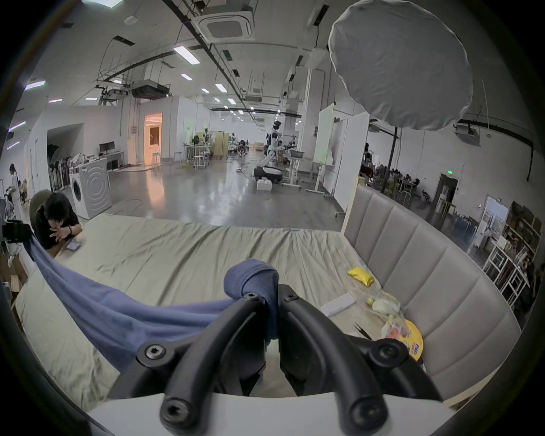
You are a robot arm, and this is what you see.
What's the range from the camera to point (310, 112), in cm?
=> 471.7 centimeters
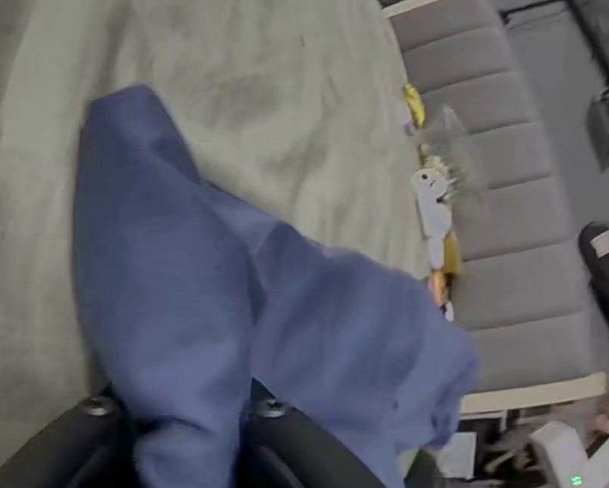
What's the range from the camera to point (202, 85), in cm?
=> 15.8 centimeters
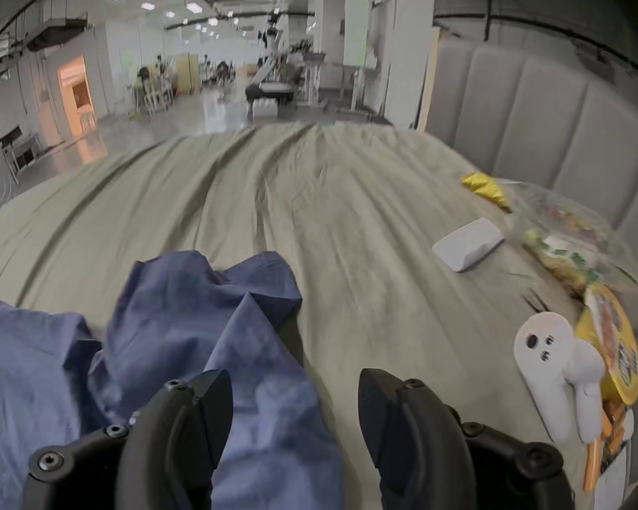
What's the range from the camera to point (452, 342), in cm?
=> 18.4 centimeters
